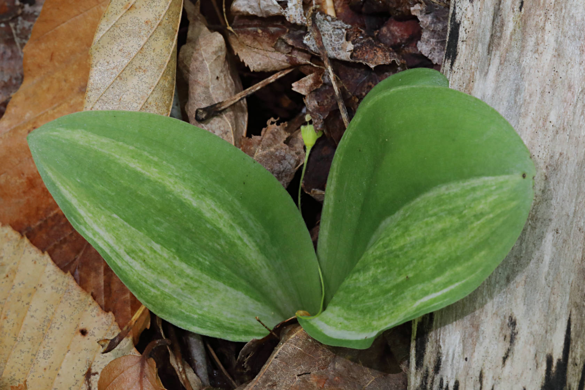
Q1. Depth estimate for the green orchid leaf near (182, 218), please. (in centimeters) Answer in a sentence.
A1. The green orchid leaf near (182, 218) lies at roughly 13.4 centimeters from the camera.

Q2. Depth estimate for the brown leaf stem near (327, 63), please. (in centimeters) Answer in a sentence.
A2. The brown leaf stem near (327, 63) lies at roughly 18.2 centimeters from the camera.

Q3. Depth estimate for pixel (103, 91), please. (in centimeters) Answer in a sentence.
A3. Pixel (103, 91) lies at roughly 17.7 centimeters from the camera.

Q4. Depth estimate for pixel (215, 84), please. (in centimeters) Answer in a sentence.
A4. Pixel (215, 84) lies at roughly 19.8 centimeters from the camera.

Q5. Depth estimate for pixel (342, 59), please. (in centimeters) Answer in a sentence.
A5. Pixel (342, 59) lies at roughly 18.8 centimeters from the camera.

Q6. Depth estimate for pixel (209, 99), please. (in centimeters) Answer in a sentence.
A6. Pixel (209, 99) lies at roughly 19.6 centimeters from the camera.

